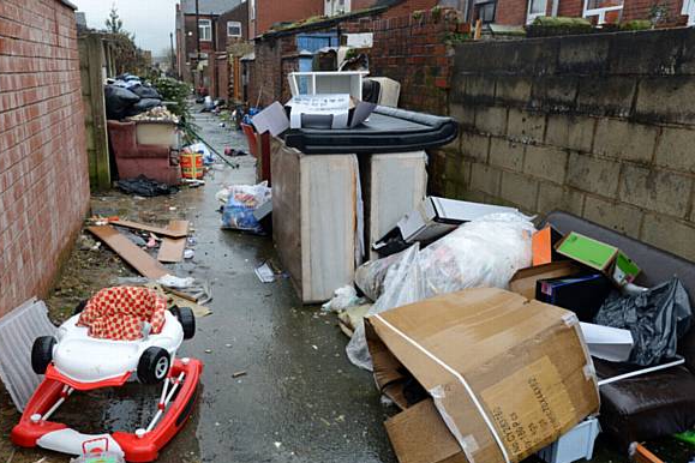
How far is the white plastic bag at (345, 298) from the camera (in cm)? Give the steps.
Opposite edges: (321, 309), (359, 292)
Real span: about 31.2 cm
Apparent span = sqrt((359 - 321)^2 + (309 - 292)^2) = 42 px
Focal length: about 560 px
Distance = focal length * real span / apparent span = 560 * 31.2 / 42 = 416.0 cm
